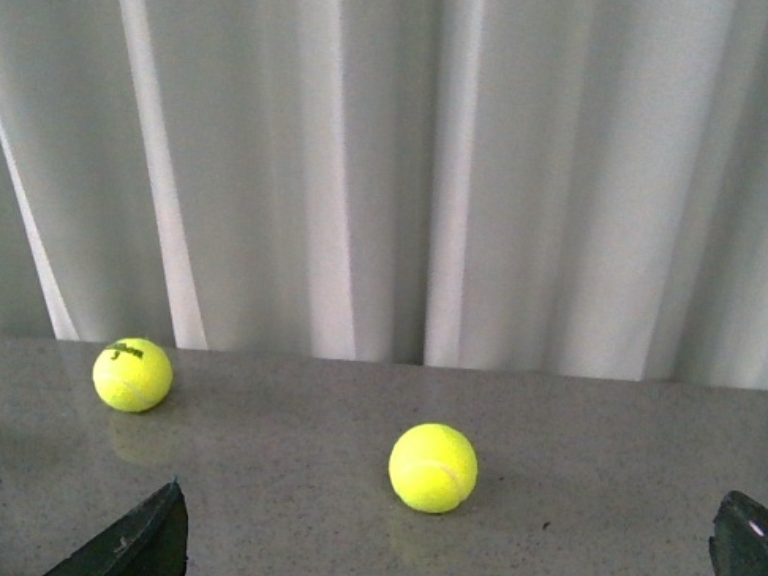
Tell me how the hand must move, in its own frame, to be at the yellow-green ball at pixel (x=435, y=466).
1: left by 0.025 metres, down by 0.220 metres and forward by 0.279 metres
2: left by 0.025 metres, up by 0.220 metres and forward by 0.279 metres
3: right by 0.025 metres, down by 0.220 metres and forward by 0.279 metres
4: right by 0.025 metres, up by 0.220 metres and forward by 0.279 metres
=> 3
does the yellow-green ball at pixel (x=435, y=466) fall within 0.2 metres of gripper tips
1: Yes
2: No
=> 2
